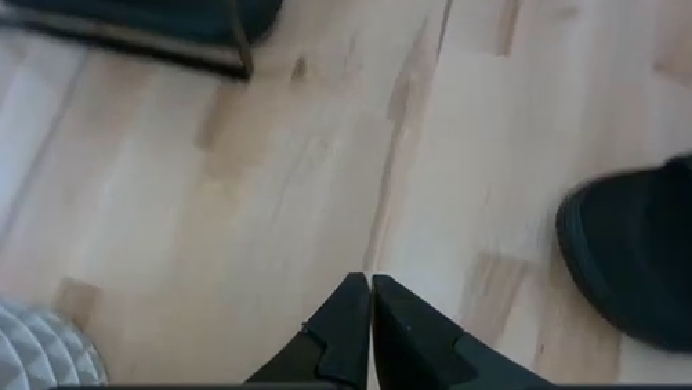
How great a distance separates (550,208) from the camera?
0.26 m

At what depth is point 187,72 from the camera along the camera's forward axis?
286 mm

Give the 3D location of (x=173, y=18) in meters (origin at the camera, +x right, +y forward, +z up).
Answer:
(-0.104, 0.269, 0.106)

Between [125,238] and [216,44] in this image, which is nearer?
[125,238]

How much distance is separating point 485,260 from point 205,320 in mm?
159

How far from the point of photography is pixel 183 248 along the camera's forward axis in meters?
0.25

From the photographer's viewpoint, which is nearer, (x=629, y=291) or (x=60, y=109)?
(x=629, y=291)

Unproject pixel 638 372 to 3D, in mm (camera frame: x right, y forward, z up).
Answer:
(154, 236, -94)

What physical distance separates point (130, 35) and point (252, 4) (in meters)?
0.09

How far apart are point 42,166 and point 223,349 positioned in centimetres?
15.9

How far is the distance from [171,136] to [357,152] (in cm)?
11.4

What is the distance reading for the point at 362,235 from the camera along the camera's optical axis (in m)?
0.26

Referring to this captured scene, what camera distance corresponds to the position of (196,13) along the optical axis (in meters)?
0.27

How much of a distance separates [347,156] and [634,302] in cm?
16.6

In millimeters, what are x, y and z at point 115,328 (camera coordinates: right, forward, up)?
(-128, 239, -74)

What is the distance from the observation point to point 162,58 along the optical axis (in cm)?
28.8

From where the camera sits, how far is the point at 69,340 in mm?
211

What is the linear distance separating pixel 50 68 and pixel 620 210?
351 millimetres

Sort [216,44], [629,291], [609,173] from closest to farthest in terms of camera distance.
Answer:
[629,291] → [609,173] → [216,44]

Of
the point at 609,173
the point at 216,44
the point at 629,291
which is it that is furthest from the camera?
the point at 216,44

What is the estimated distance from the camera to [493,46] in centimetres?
29.3

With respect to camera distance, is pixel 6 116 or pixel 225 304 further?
pixel 6 116

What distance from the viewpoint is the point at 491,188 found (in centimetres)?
26.4
